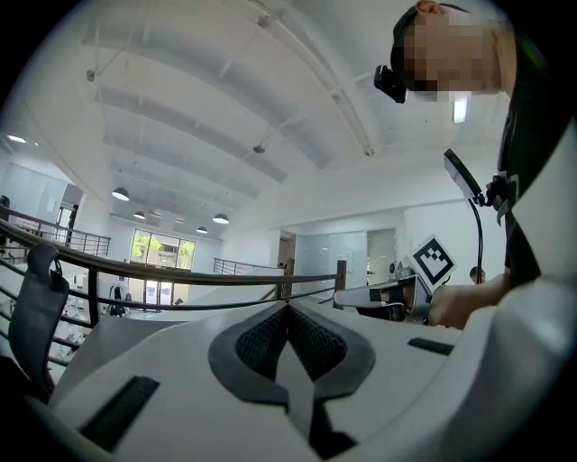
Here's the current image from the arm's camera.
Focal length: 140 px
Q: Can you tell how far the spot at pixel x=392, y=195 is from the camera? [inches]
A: It's 85.8 inches away.
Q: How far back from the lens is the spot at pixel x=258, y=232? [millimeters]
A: I'd say 4977 millimeters.
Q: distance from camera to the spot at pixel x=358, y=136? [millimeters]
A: 2076 millimeters, roughly.
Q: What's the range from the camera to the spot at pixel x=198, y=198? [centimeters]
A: Depth: 497.2 centimeters.
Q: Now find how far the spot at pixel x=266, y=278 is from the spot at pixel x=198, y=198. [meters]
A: Looks like 5.449 meters.
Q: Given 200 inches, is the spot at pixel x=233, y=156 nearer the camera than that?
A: Yes
